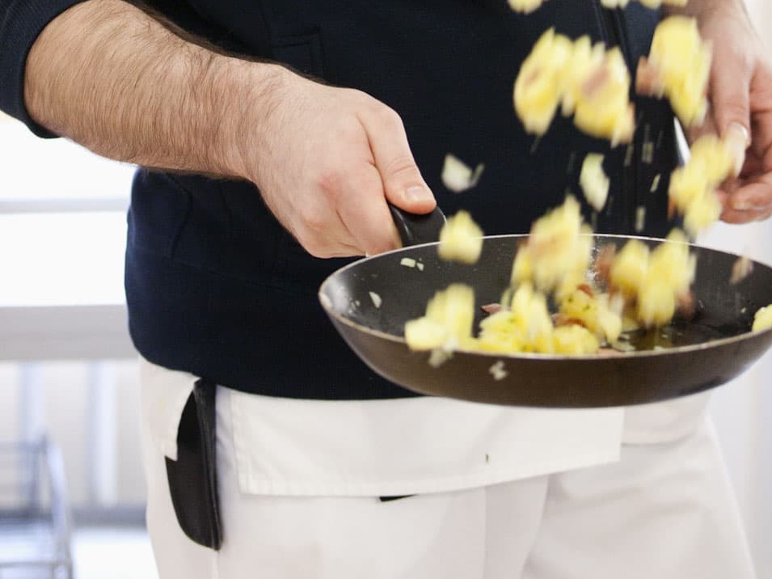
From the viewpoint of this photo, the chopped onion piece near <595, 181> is 1180 millimeters away.
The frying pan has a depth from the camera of 867 millimeters.
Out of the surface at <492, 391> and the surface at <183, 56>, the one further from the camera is the surface at <183, 56>.
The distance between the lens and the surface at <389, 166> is 938 millimeters.
